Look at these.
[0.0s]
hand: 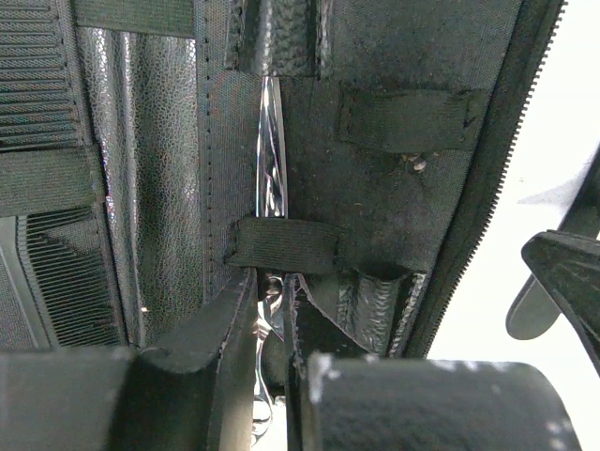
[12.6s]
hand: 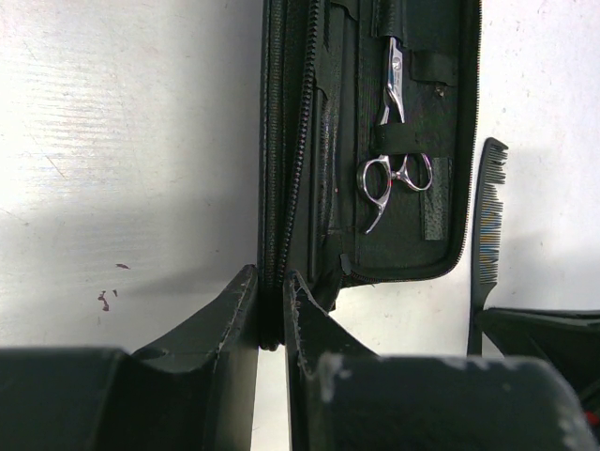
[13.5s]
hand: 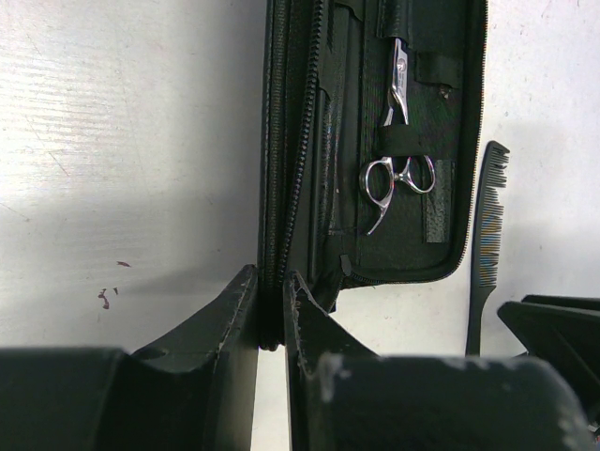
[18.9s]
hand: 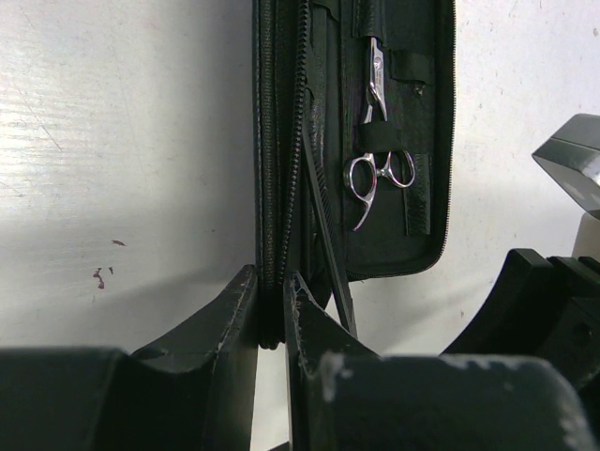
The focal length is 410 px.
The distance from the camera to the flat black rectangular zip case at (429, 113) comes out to 10 inches.
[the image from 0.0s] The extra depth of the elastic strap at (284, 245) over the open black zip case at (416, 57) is 1 inch.
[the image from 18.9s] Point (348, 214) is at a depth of 9 inches.
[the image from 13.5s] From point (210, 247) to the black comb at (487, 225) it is 9 inches.
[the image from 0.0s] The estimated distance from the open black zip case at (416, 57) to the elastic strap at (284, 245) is 3 inches.
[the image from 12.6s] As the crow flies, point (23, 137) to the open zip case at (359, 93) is 6 inches.
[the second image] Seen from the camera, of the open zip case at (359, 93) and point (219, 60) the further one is the open zip case at (359, 93).
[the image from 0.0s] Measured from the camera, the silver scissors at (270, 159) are 5 inches away.
